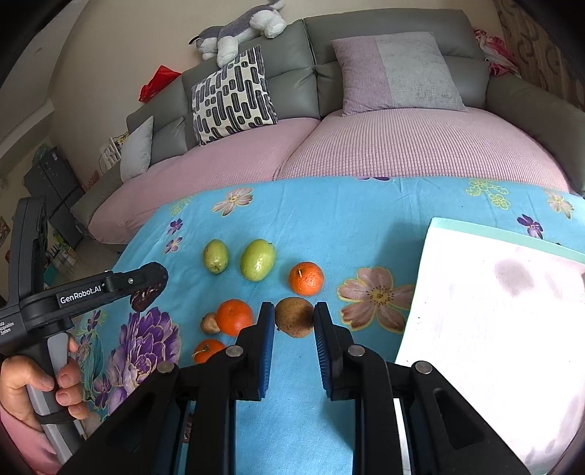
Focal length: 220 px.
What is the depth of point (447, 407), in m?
0.045
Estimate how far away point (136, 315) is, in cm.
27.2
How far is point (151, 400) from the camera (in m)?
0.052
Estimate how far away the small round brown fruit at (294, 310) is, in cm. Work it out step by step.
True size: about 2.5 cm
Edge pixels: (294, 296), (294, 337)
Size in pixels = 337 - 296 = 41 px
Distance = focal length * true size / size in pixels = 220 * 2.5 / 41 = 13.4 cm
